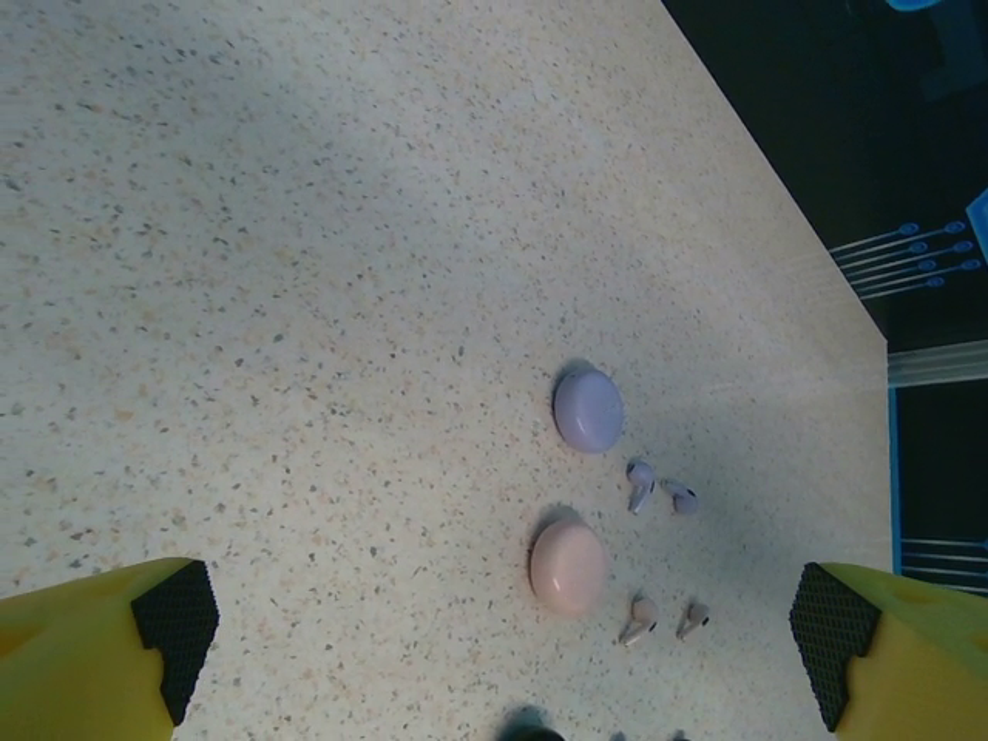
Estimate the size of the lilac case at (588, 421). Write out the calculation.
Physical span ≈ 5.1 cm
Endpoints: (588, 363), (588, 453)
Span in pixels = 453 − 363 = 90 px
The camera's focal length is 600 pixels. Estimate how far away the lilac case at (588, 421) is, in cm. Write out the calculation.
Depth = focal length × physical span / span in pixels = 600 × 5.1 / 90 = 34.0 cm
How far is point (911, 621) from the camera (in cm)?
7.0
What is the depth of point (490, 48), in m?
0.354
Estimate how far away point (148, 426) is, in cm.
20.3
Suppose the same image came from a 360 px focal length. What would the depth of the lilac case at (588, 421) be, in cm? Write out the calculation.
Depth = focal length × physical span / span in pixels = 360 × 5.1 / 90 = 20.4 cm
